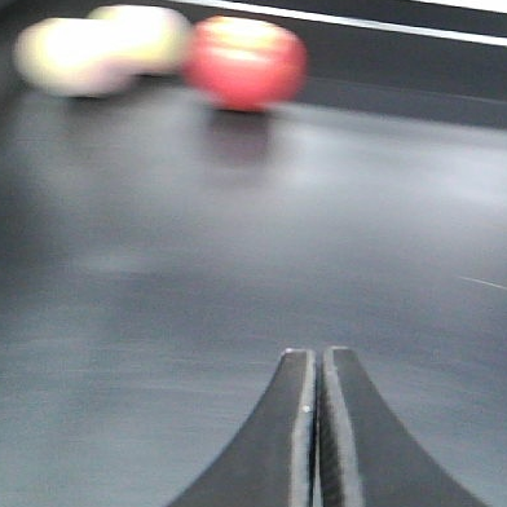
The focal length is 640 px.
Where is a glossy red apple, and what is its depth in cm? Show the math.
Pixel: (246, 62)
Edge pixels: (239, 110), (251, 19)
Apparent size = √((251 − 239)² + (110 − 19)²) = 92 px
Physical size ≈ 9.6 cm
Depth = focal length × physical size ÷ apparent size = 640 × 9.6 ÷ 92 = 66.8 cm
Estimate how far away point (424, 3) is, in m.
0.852
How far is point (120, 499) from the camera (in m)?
0.330
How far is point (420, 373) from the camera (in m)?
0.428
